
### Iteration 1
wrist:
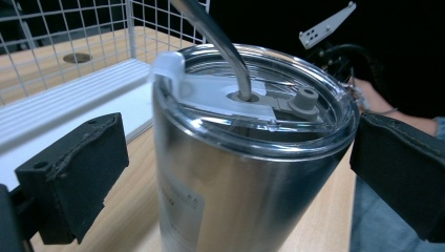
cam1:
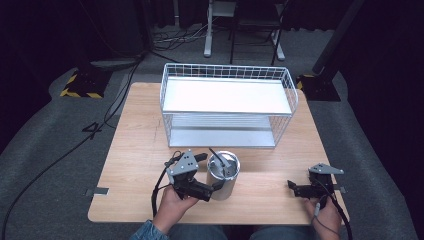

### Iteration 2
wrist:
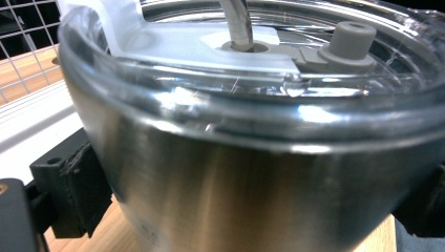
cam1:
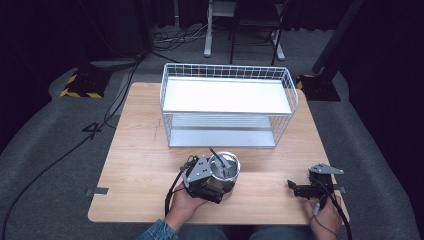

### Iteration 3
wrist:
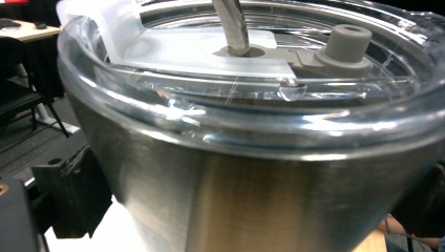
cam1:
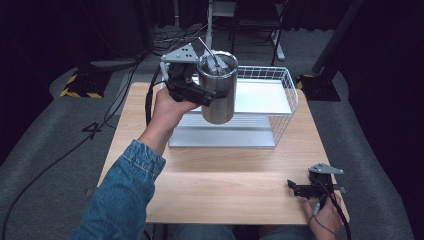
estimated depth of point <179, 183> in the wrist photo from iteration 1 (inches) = 3.0
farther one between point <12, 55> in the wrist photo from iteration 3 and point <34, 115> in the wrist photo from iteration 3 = point <34, 115> in the wrist photo from iteration 3
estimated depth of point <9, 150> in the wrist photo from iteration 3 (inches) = 57.8
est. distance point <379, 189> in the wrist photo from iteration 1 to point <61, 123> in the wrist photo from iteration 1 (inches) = 12.3
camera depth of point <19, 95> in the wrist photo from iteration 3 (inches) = 51.0
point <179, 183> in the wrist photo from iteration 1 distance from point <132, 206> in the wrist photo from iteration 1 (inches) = 6.6
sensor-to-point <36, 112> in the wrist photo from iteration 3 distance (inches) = 66.6
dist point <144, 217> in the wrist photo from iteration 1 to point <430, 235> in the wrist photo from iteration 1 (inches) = 8.0
